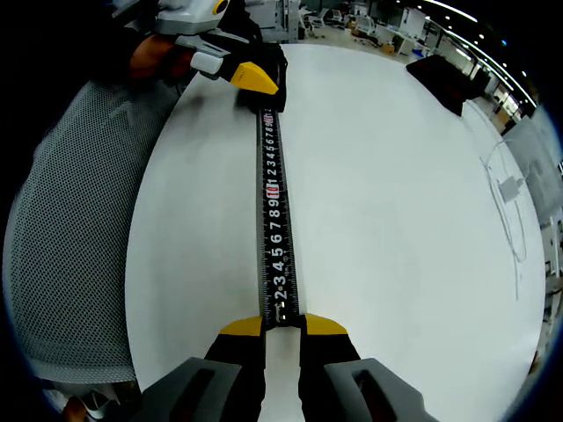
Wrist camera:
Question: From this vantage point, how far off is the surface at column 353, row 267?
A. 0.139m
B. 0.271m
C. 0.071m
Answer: A

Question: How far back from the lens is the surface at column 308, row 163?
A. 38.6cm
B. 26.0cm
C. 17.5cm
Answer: C

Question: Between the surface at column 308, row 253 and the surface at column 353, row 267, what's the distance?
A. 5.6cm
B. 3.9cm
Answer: B

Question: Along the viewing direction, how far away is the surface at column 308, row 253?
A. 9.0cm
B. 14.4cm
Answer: B

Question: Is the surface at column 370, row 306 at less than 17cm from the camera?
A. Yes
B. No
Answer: A

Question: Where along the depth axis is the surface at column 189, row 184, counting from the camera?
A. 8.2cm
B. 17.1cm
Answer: B

